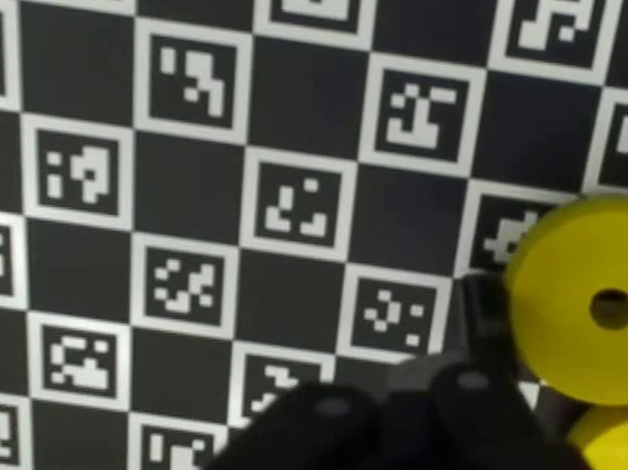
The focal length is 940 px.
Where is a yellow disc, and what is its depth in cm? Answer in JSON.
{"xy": [615, 284], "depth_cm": 15.6}
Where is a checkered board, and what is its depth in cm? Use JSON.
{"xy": [308, 0], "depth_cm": 15.6}
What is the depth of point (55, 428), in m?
0.191
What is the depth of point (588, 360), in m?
0.159
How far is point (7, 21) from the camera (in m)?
0.160
